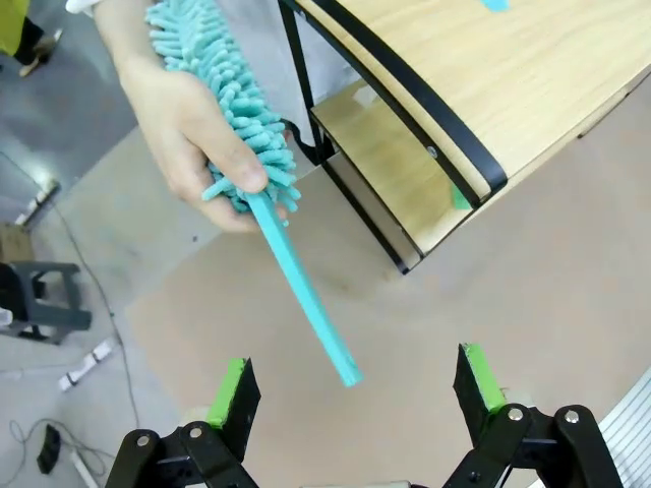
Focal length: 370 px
| the point at 366,437 camera range | 47.2 centimeters. |
| the point at 97,400 camera range | 139.6 centimeters. |
| the point at 26,243 camera range | 157.2 centimeters. |
| the point at 55,200 camera range | 162.9 centimeters. |
| the point at 397,362 camera range | 48.7 centimeters. |
| the point at 194,62 camera range | 23.4 centimeters. |
